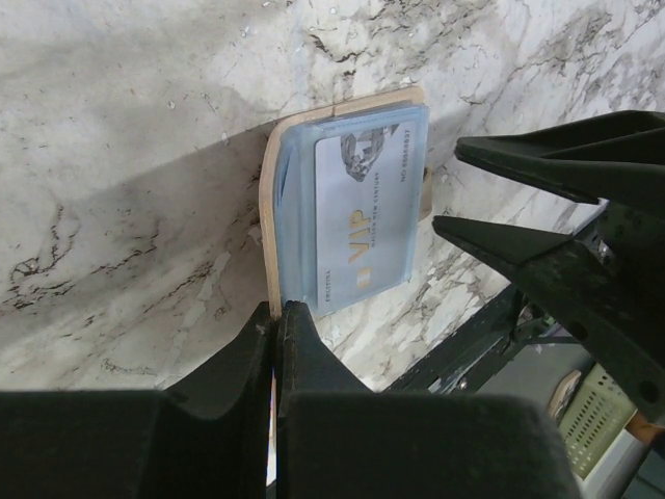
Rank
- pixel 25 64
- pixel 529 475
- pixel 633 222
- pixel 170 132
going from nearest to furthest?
1. pixel 529 475
2. pixel 25 64
3. pixel 170 132
4. pixel 633 222

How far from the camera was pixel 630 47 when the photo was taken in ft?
1.285

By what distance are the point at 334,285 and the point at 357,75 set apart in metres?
0.095

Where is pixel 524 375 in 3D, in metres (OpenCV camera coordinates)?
(0.243, 0.161, 0.587)

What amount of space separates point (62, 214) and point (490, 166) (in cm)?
16.6

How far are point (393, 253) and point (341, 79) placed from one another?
0.296ft

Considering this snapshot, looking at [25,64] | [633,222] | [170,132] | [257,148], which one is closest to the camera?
[25,64]

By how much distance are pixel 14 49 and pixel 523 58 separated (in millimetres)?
268

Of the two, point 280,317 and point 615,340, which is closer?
point 280,317

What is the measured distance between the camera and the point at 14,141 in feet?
0.379

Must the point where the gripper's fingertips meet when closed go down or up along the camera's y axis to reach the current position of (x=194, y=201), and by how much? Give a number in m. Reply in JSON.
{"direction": "up", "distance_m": 0.038}

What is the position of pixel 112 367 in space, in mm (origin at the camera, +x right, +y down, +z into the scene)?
(-84, 45, 164)

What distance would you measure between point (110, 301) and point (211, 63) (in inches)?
3.49

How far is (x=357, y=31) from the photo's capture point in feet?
0.602

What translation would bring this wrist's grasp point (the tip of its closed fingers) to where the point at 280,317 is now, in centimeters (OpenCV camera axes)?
(0.2, -0.1, -2.1)

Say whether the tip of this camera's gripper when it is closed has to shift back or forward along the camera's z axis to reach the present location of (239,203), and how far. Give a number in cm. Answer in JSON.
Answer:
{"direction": "forward", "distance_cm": 2.8}

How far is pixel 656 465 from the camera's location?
215.4 centimetres

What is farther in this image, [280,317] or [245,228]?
[245,228]

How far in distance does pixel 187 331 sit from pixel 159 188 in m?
0.064

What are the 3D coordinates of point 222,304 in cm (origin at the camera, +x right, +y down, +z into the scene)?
(-4.7, 2.3, 19.0)

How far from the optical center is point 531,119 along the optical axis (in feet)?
1.047

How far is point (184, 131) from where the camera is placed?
5.84 inches

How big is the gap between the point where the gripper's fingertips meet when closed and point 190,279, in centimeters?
4.7

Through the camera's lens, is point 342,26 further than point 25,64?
Yes

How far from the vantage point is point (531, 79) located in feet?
0.974

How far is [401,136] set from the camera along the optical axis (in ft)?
0.666

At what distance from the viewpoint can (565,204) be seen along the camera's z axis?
0.438 meters
